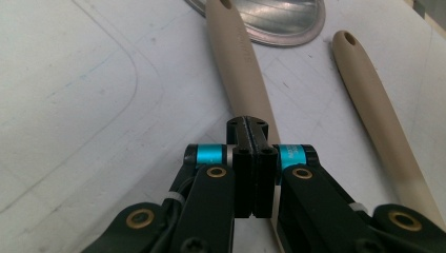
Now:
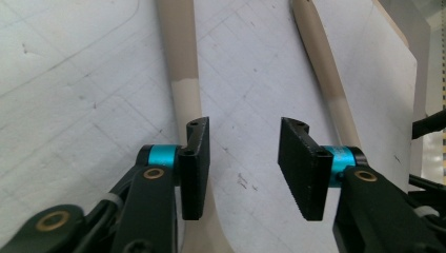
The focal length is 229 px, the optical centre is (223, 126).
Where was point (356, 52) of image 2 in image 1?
[420, 96]
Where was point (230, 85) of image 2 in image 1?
hidden
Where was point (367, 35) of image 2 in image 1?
[431, 70]
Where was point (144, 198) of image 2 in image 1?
on the gripper
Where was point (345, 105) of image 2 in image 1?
[426, 192]
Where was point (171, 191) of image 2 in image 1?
on the gripper
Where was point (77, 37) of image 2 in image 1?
[49, 150]
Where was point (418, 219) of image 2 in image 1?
on the gripper
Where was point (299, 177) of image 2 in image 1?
on the gripper
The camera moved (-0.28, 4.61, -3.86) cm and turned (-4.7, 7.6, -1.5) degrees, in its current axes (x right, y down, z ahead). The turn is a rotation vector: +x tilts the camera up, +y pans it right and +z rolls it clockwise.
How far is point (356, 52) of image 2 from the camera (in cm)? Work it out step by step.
Match in image 1: (420, 96)
Lens distortion: small
Corrected for the turn = (420, 96) rotated by (4.7, -7.6, 1.5) degrees = (375, 85)
Parallax in y = 85 - 52 = 33 px
Pixels from centre = 85 - 126 = -41 px
Depth = (focal length * move down - pixels from centre * move ahead) / parallax = (229 * 4.61 - (-41) * (-3.86)) / 33 = (1055.69 - 158.26) / 33 = 897.43 / 33 = 27.2 cm
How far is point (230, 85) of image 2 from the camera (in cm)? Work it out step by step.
Match in image 1: hidden, so can't triangulate
Depth by eye ≈ 15.6 cm
